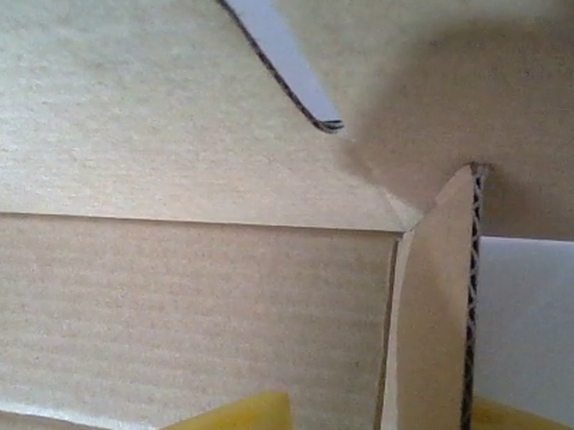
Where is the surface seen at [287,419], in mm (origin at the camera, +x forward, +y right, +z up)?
(90, 0, -33)

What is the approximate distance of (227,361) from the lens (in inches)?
4.37

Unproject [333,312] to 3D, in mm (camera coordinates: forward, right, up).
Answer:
(105, 9, -18)

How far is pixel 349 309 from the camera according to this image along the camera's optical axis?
10.4 cm

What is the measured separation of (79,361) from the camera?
0.407 ft

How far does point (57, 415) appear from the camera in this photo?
12.4 centimetres

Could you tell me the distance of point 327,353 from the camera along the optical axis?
4.09 inches

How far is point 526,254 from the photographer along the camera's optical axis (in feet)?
0.344

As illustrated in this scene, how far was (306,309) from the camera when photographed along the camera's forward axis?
107 mm

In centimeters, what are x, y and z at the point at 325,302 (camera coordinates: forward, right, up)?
(10.6, 0.7, -1.7)

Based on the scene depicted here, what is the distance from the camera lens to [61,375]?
12.5cm

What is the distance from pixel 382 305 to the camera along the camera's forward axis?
0.102m
